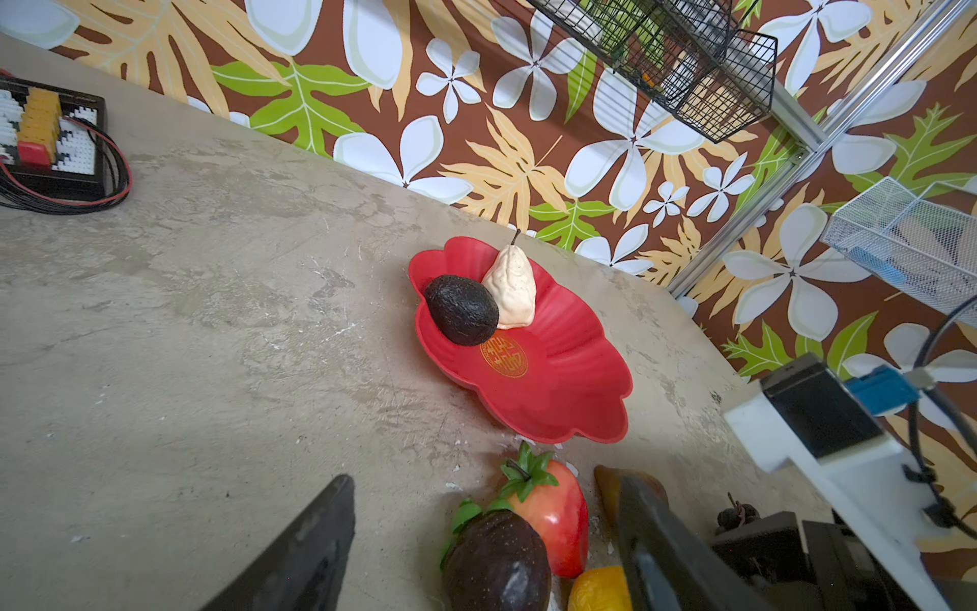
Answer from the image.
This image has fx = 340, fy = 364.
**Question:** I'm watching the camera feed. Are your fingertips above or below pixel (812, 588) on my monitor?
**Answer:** above

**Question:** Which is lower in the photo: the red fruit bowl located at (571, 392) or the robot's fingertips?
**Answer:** the robot's fingertips

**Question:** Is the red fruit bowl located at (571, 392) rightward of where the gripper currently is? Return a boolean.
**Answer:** true

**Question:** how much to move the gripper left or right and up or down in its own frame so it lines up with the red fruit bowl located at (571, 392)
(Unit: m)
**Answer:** 0.097 metres right / 0.163 metres down

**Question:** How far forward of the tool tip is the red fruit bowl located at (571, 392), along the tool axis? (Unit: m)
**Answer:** 0.232 metres

